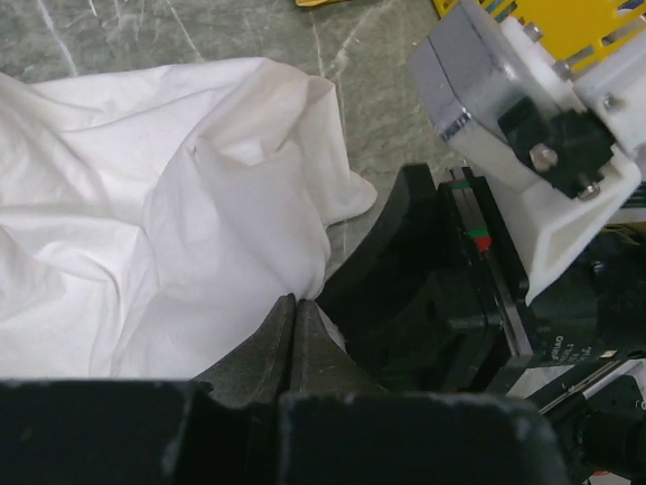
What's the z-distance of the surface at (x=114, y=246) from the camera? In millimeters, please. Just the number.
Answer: 328
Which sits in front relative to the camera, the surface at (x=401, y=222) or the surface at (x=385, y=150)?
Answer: surface at (x=401, y=222)
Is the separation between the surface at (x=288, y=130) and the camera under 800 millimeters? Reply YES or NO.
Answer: YES
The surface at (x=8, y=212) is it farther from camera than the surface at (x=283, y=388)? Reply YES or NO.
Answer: YES
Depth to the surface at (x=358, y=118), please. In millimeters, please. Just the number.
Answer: 481
